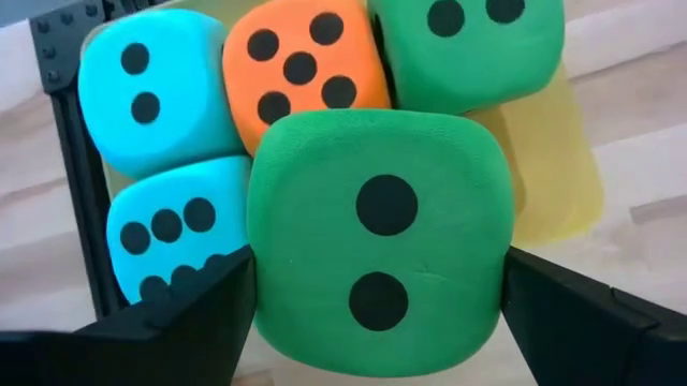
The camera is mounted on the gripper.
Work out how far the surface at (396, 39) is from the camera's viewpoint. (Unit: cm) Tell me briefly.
About 15.5 cm from the camera.

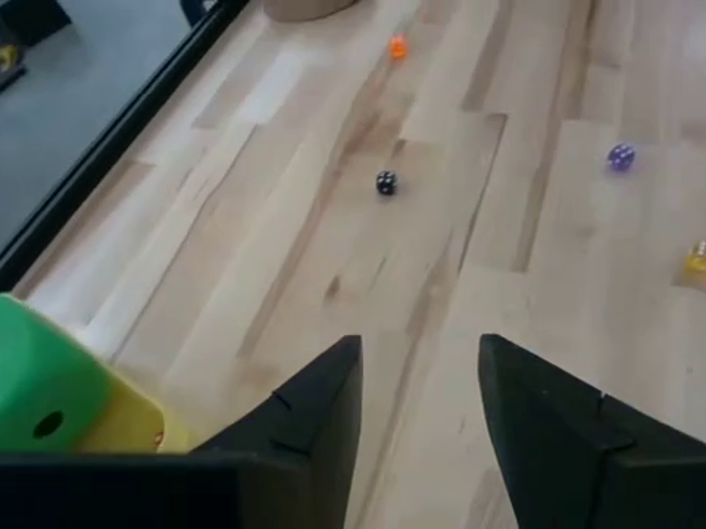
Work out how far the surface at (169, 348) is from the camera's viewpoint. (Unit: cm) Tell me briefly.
About 34.7 cm from the camera.

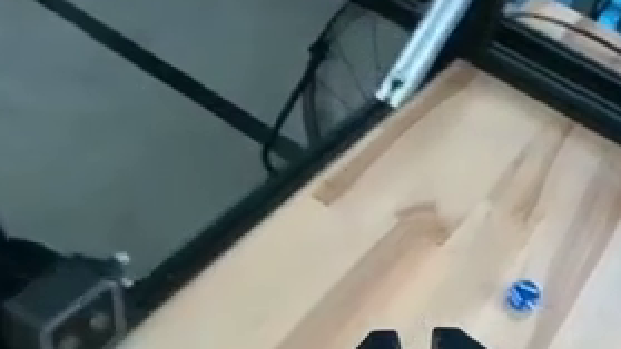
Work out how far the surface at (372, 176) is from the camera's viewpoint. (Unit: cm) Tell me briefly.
About 50.3 cm from the camera.

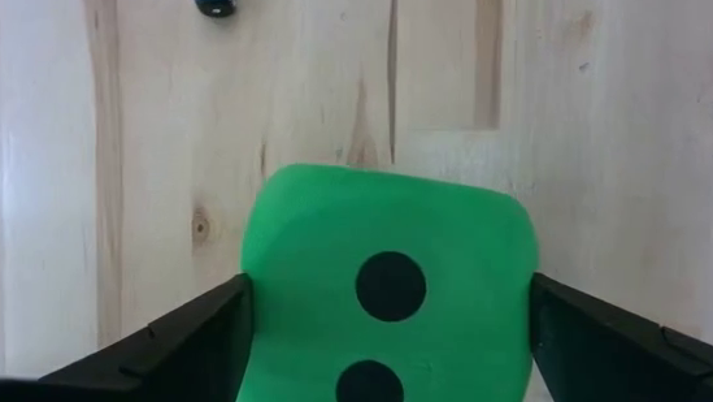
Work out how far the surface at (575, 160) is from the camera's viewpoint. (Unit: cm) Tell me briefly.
About 17.6 cm from the camera.

